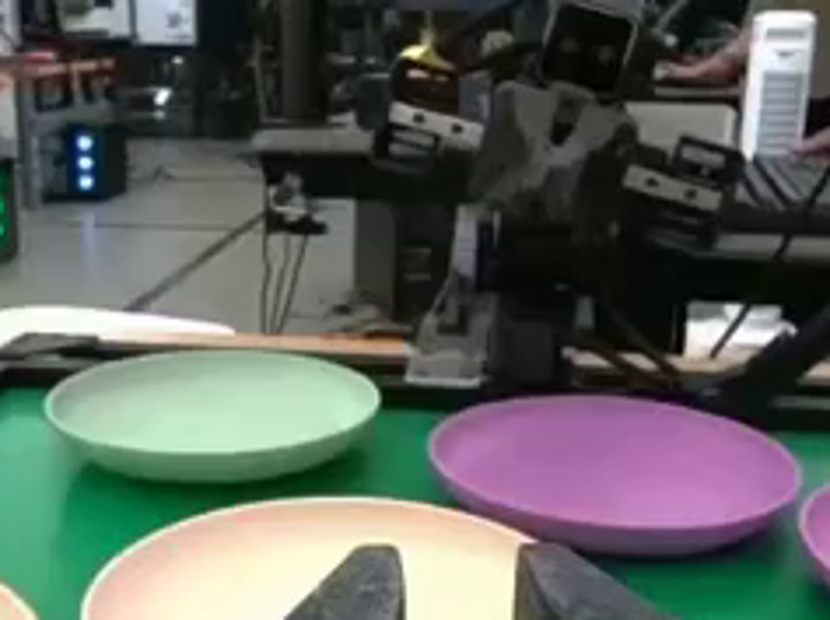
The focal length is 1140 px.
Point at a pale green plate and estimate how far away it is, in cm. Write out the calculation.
Position in the image: (201, 415)
Edge pixels: (50, 416), (372, 416)
Size in pixels = 372 − 50 = 322 px
Physical size ≈ 19.2 cm
Distance from the camera = focal length × physical size ÷ size in pixels = 1140 × 19.2 ÷ 322 = 68.0 cm
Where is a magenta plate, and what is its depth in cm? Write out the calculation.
Position in the image: (614, 474)
Edge pixels: (433, 455), (792, 495)
Size in pixels = √((792 − 433)² + (495 − 455)²) = 361 px
Physical size ≈ 18.9 cm
Distance from the camera = focal length × physical size ÷ size in pixels = 1140 × 18.9 ÷ 361 = 59.7 cm
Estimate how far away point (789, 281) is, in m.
1.019
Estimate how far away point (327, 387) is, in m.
0.728
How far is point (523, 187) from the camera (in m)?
0.534
